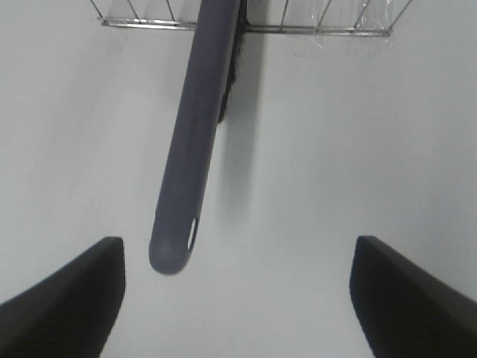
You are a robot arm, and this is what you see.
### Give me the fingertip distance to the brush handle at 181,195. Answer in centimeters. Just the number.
12.3

